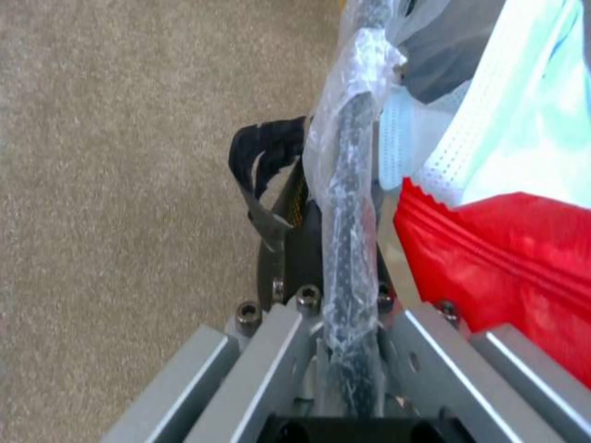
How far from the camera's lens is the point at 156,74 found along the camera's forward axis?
453mm

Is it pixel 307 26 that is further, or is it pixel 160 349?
pixel 307 26

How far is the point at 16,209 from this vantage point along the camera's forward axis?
0.359m

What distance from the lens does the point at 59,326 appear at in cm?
34.2

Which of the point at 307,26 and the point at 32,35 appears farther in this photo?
the point at 307,26

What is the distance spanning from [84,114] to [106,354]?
0.244 metres

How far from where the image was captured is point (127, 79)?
0.438 meters

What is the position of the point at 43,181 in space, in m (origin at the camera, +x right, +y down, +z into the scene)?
(-0.314, -0.040, 0.373)

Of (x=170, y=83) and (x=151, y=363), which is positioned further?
(x=170, y=83)

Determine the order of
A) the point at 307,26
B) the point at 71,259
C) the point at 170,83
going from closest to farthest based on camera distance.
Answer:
the point at 71,259
the point at 170,83
the point at 307,26

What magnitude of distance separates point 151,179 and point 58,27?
21.8 centimetres

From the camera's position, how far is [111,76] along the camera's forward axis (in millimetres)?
432

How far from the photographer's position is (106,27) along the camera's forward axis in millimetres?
448

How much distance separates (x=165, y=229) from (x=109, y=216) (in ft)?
0.229

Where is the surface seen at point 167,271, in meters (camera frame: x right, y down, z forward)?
(-0.165, 0.047, 0.393)

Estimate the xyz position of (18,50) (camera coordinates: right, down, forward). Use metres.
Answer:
(-0.372, -0.176, 0.403)

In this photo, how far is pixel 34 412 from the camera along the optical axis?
1.044ft

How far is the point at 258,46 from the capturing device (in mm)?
524

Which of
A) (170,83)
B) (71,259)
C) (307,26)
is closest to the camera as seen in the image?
(71,259)

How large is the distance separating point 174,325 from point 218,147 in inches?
7.96

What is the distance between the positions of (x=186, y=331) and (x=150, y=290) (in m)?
0.060

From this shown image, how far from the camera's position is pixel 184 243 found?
16.04 inches

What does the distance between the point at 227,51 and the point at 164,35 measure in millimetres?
98
